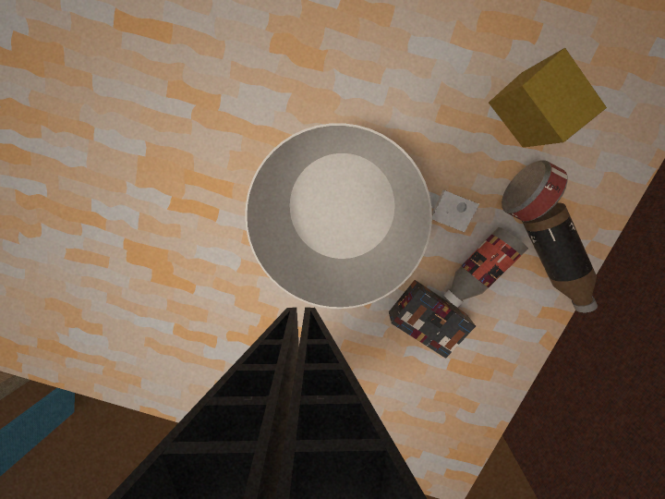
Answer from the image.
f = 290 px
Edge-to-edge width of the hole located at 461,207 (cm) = 1.6
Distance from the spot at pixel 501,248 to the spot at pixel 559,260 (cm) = 8.8
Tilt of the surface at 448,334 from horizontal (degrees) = 0
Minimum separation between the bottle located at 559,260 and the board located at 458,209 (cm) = 7.0
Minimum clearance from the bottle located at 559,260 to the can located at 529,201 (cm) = 0.9
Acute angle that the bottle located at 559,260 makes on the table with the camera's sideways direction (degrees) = 58
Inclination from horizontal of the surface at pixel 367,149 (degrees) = 78
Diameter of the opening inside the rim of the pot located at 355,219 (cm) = 22.3
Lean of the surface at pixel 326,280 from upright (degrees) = 9
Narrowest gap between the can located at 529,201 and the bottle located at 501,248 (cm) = 2.3
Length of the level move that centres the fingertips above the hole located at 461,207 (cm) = 19.4
